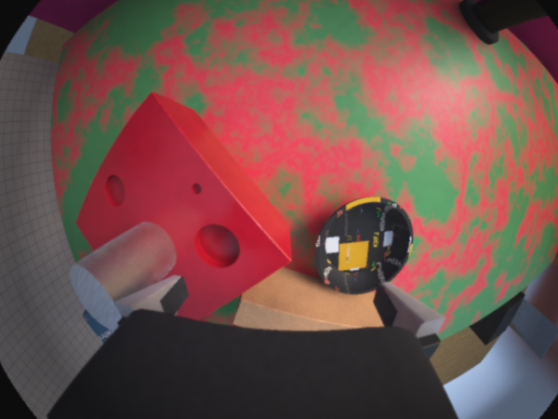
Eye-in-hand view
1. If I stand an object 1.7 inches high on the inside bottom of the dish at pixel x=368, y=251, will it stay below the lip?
No
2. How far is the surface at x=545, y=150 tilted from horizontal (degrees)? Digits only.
0
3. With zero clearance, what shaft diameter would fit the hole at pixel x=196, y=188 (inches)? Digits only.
0.3
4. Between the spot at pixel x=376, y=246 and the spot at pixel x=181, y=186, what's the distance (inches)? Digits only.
7.6
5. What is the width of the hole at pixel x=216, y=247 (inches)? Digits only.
1.3
